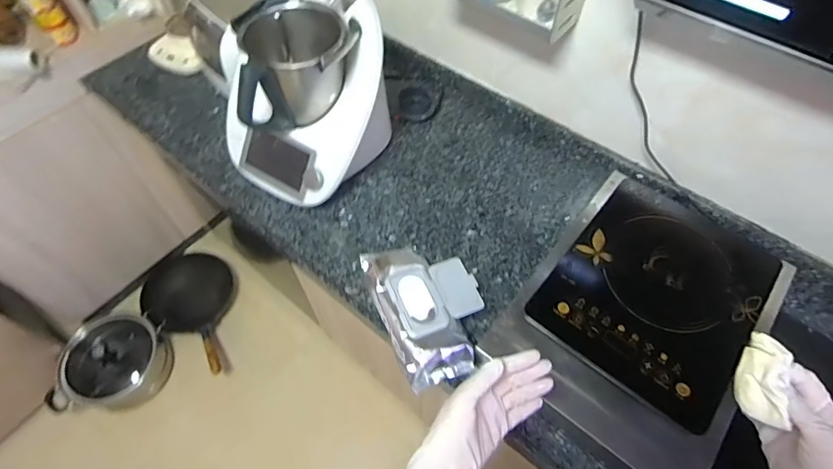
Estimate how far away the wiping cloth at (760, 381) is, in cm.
42.7
